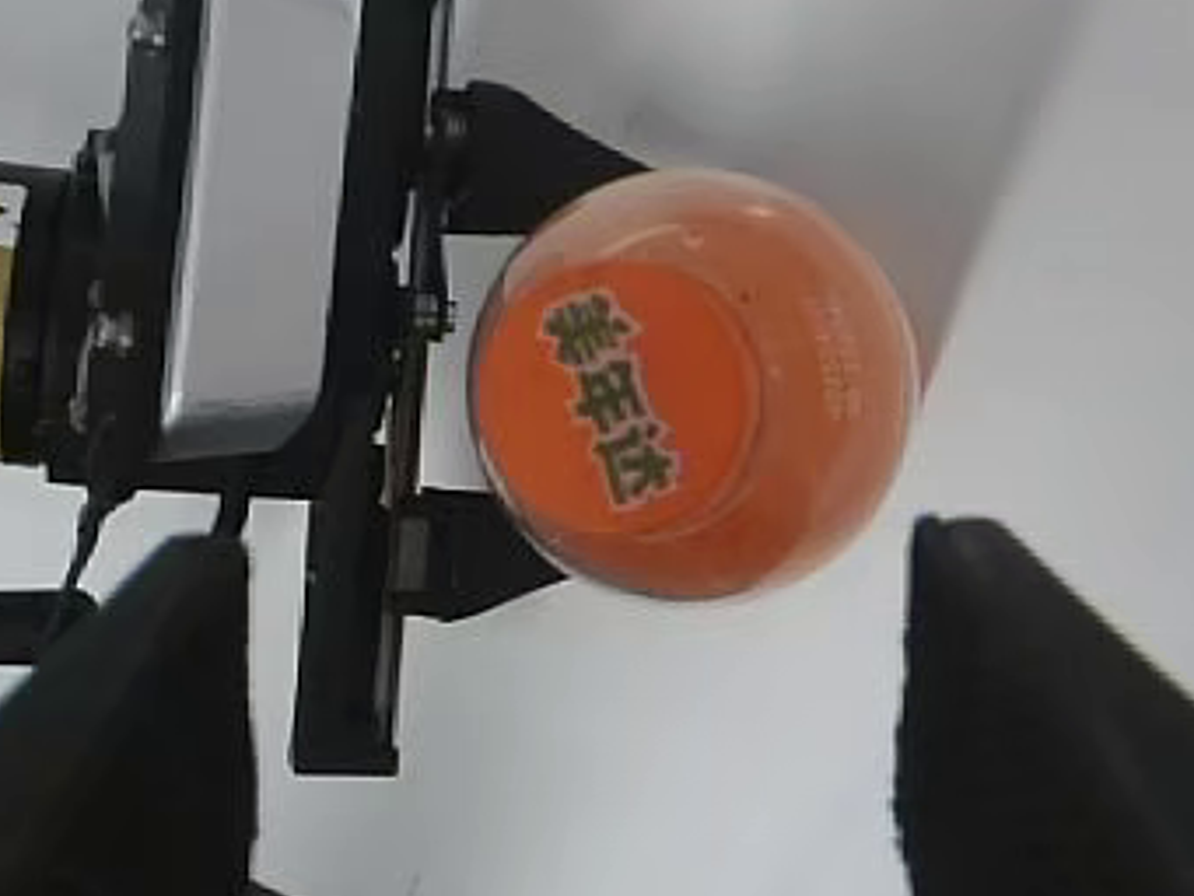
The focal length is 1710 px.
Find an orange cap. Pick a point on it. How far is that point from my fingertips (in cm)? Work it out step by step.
Where the fingertips would meet: at (583, 660), depth: about 12.1 cm
Orange cap: at (618, 390), depth: about 17.5 cm
Ahead = object depth - fingertip depth = 17.5 - 12.1 = 5.4 cm
Right of the fingertips: about 0.3 cm
Down from the fingertips: about -1.6 cm
Total distance = sqrt(ahead^2 + right^2 + down^2) = sqrt(5.4^2 + 0.3^2 + (-1.6)^2) = 5.6 cm
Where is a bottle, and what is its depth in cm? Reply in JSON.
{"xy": [698, 362], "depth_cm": 17.5}
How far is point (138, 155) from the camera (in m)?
0.252
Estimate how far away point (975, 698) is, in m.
0.101
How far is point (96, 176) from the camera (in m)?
0.302
